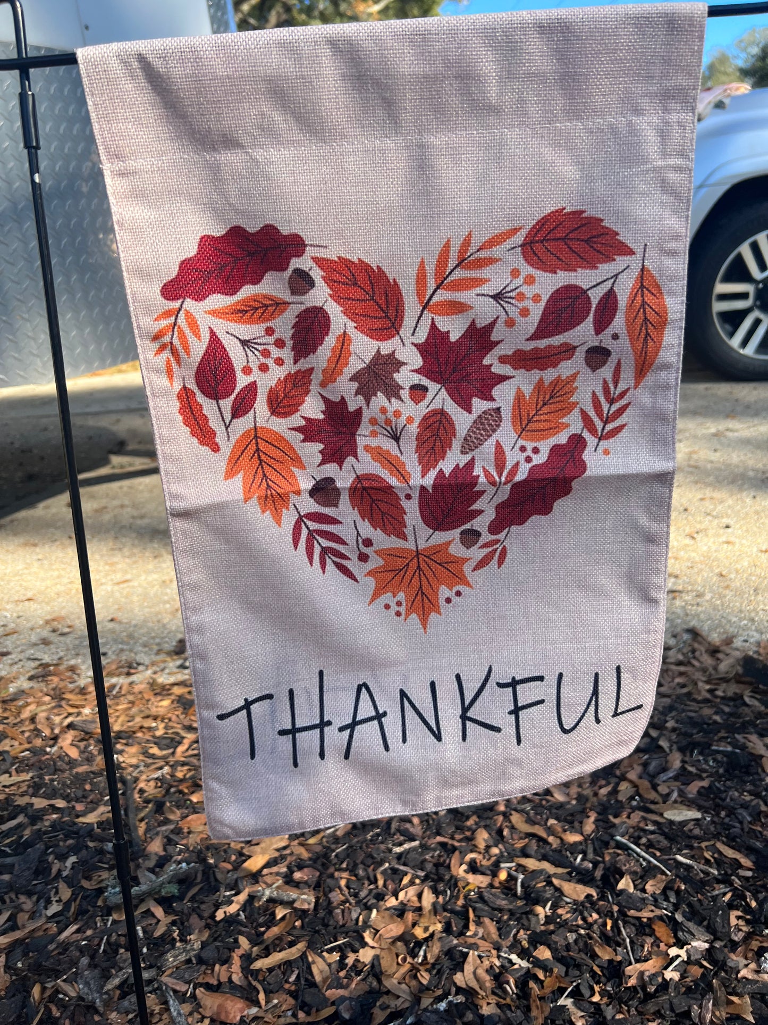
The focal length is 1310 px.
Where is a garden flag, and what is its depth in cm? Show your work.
Position in the image: (410, 391)
Opposite edges: (410, 22), (410, 809)
Apparent size = 809 - 22 = 787 px
True size ≈ 43.5 cm
Depth = focal length * true size / apparent size = 1310 * 43.5 / 787 = 72.4 cm
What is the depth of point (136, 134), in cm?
68.4
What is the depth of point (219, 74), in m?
0.68
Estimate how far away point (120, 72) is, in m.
0.68
